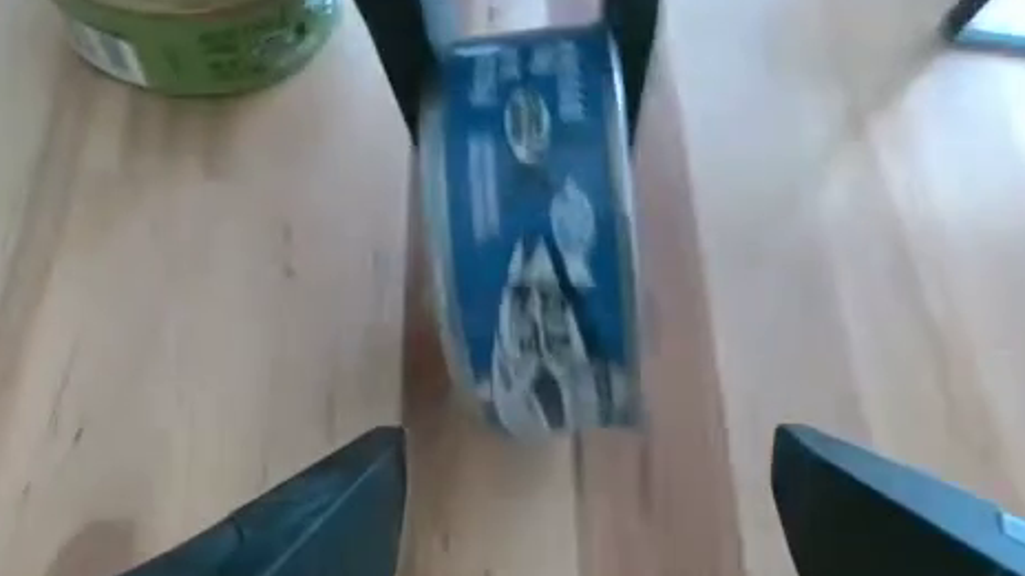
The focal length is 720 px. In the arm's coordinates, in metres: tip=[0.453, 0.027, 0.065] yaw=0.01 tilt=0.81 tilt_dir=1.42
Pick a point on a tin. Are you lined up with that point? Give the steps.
Tin: at (529, 243)
Where the gripper would land if it went straight down: (527, 533)
Error right in the picture ≈ -0.012 m
Error up in the picture ≈ 0.034 m
Picture right, in the arm's axes = (cos(yaw), sin(yaw)) = (cos(0.01), sin(0.01)) = (1.000, 0.010)
Picture up, in the arm's axes = (-sin(yaw), cos(yaw)) = (-0.010, 1.000)
Move = error right · picture right + error up · picture up = -0.012 · (1.000, 0.010) + 0.034 · (-0.010, 1.000) = (-0.012, 0.034) m
Target = tip + move = (0.453, 0.027) + (-0.012, 0.034) = (0.441, 0.061) m
Distance to move = √((-0.012)² + 0.034²) = 0.036 m
Lined up (within 0.02 m)? 0.036 ≥ 0.02, so no
